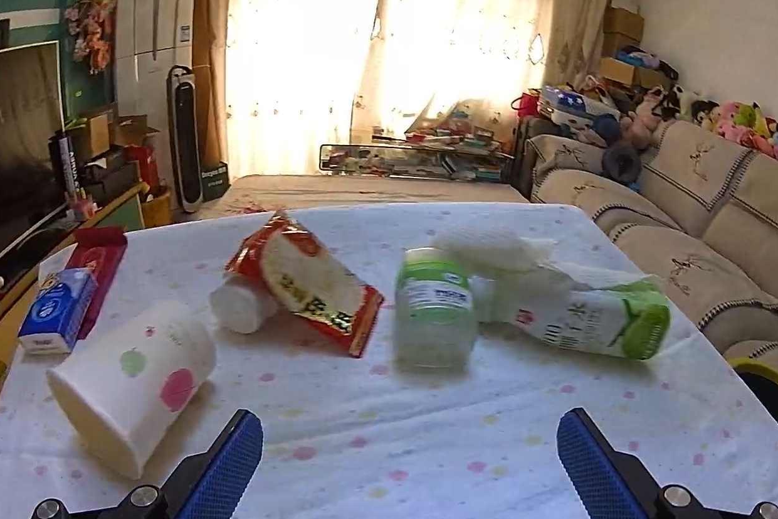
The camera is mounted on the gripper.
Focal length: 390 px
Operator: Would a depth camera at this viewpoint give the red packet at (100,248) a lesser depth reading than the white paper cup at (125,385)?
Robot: no
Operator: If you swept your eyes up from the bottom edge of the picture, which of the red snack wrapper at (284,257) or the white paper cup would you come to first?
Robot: the white paper cup
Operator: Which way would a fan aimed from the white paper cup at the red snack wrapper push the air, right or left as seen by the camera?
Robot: right
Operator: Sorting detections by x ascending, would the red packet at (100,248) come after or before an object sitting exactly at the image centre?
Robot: before
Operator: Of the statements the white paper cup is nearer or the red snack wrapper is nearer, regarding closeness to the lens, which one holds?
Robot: the white paper cup is nearer
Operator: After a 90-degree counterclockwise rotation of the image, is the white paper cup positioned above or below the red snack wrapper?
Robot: below
